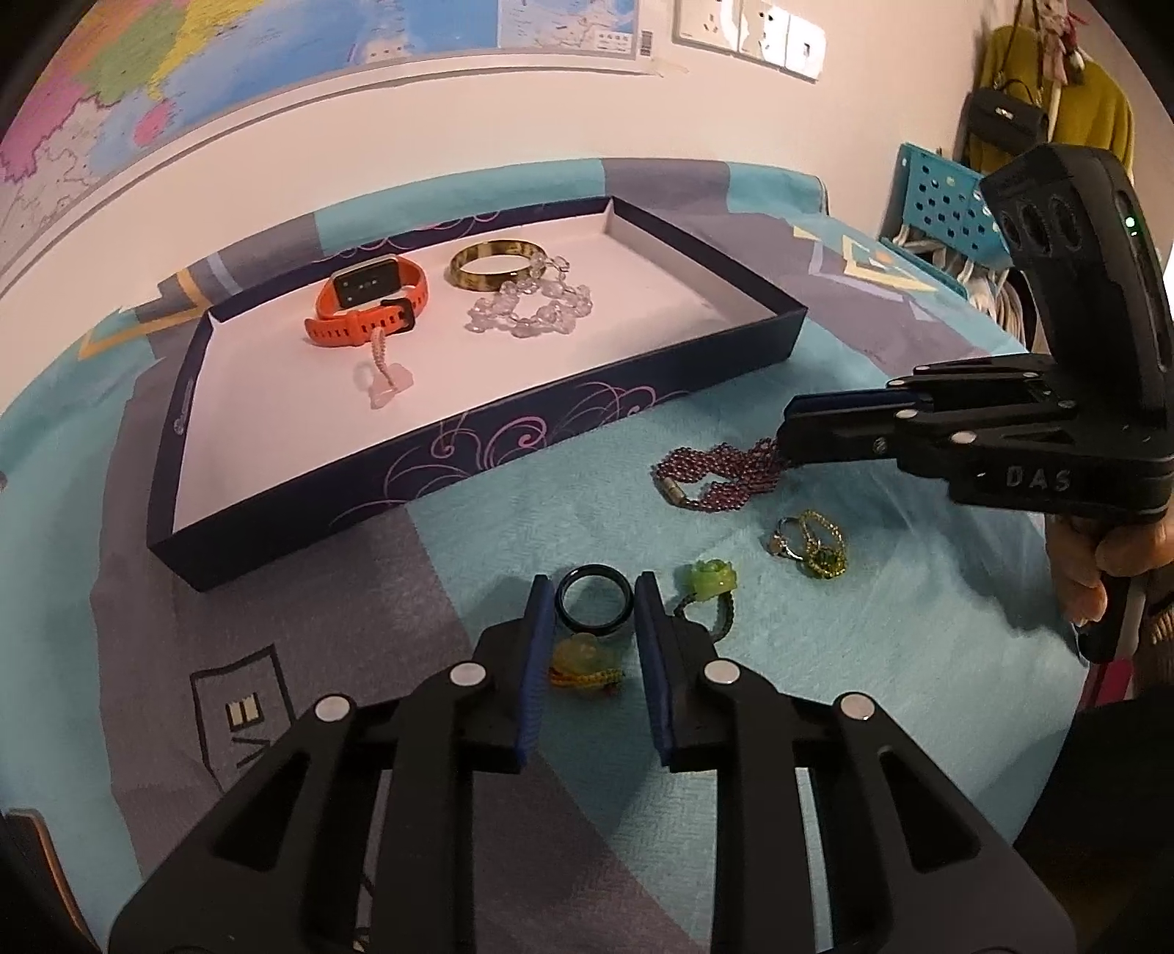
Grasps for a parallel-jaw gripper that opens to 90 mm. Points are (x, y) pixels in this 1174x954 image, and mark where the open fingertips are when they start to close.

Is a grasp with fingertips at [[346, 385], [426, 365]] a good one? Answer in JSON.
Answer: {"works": true}

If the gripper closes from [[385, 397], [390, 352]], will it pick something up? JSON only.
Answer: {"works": false, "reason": "finger_hits_object"}

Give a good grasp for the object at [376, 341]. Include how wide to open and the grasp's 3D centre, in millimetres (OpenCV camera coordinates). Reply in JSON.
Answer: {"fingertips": [[357, 382], [415, 363]], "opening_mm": 29, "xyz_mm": [-94, -46, 188]}

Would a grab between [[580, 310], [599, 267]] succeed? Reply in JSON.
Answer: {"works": false, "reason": "slips"}

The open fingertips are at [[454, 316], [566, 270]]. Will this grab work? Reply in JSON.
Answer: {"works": true}

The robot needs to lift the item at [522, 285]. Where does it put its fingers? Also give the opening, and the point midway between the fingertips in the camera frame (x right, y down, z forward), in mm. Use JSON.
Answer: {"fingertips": [[462, 314], [587, 277]], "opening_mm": 80, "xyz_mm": [-35, -100, 235]}

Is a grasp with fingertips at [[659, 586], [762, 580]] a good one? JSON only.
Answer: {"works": true}

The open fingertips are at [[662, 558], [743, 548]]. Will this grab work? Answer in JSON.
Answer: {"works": false, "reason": "slips"}

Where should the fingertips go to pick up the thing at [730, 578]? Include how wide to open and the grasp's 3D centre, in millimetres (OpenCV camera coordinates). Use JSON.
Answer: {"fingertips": [[642, 596], [773, 567]], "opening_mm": 46, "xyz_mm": [38, 34, 136]}

